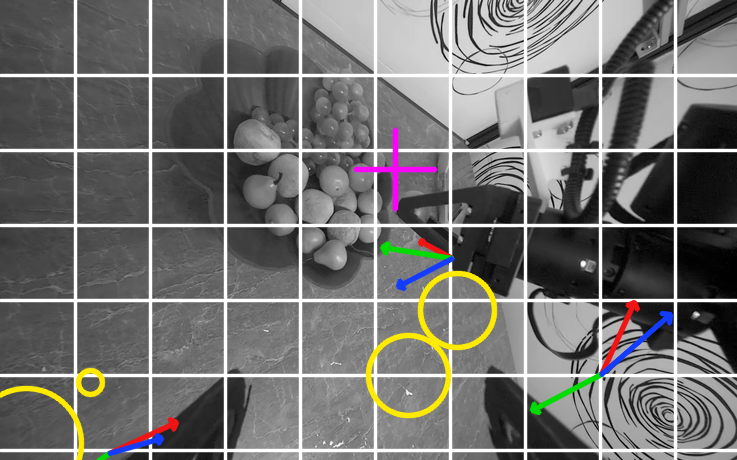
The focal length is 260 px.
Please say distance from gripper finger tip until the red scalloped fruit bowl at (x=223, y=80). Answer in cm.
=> approximately 26.8 cm
